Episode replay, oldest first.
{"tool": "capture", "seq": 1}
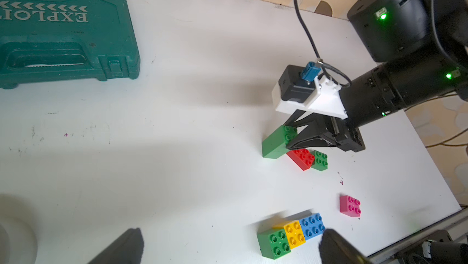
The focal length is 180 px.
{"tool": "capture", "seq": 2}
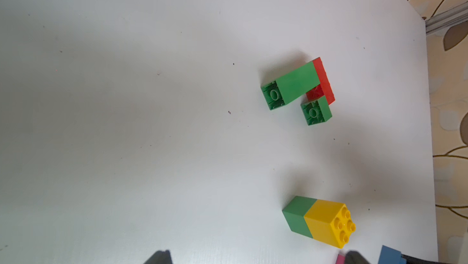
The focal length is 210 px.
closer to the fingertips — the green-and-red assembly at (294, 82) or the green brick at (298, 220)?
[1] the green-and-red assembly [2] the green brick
2

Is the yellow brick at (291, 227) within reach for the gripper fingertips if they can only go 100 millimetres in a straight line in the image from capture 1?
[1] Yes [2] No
2

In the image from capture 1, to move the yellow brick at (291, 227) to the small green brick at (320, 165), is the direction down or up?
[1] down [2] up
2

